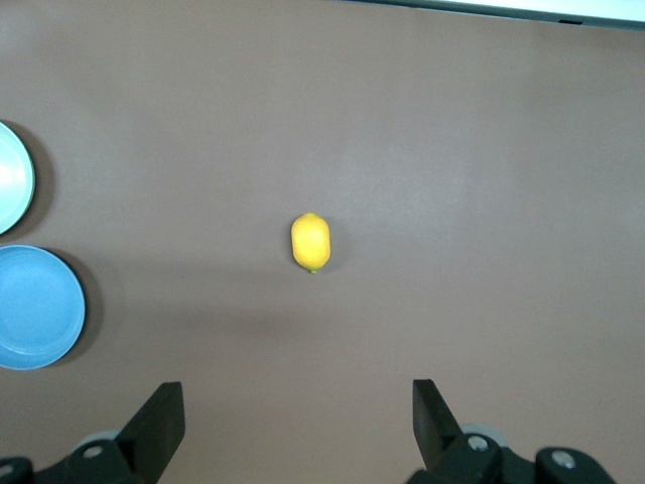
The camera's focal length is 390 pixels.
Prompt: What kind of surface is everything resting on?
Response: A plain, smooth greyish-brown surface

Prompt: Report the depth value at the lemon at (311, 243). Answer in metres.
Response: 0.566

Prompt: I want to know how far pixel (97, 144) is from the lemon at (311, 243). Answer in metres.
Response: 0.380

Prompt: Could you estimate how far pixel (256, 66) is from the camera? Answer in metres.
Response: 0.608

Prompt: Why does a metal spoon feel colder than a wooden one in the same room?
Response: Metal conducts heat away from your hand faster than wood does.

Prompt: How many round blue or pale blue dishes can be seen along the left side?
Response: Two

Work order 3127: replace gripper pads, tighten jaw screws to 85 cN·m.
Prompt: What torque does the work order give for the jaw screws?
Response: The jaw screws should be tightened to 85 cN·m.

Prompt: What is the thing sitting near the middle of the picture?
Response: A yellow lemon

